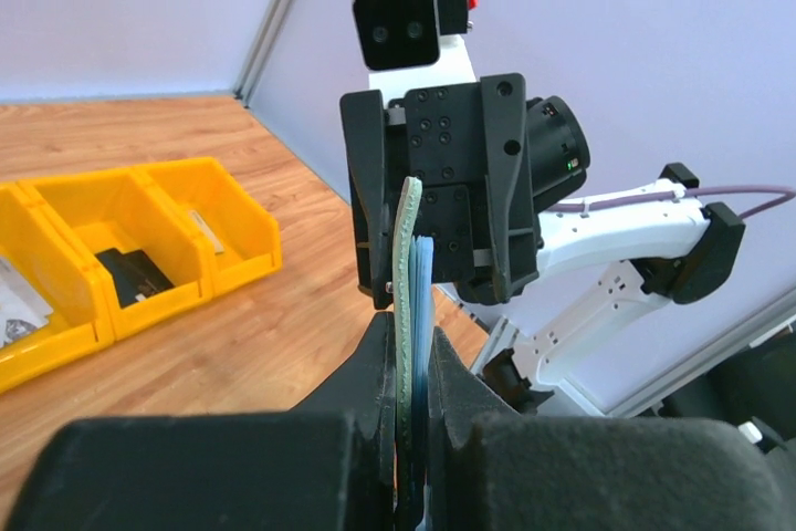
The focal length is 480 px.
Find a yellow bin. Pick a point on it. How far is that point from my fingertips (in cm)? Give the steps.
Where the fingertips would meet: pixel (415, 330), depth: about 14.9 cm
Yellow bin: pixel (107, 215), depth: about 57.5 cm
Ahead = object depth - fingertip depth = 57.5 - 14.9 = 42.6 cm
Right of the fingertips: about -37.6 cm
Down from the fingertips: about -8.6 cm
Straight-line distance = sqrt(ahead^2 + right^2 + down^2) = sqrt(42.6^2 + (-37.6)^2 + (-8.6)^2) = 57.5 cm
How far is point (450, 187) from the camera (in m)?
0.24
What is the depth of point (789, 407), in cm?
213.8
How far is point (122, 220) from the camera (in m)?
0.58
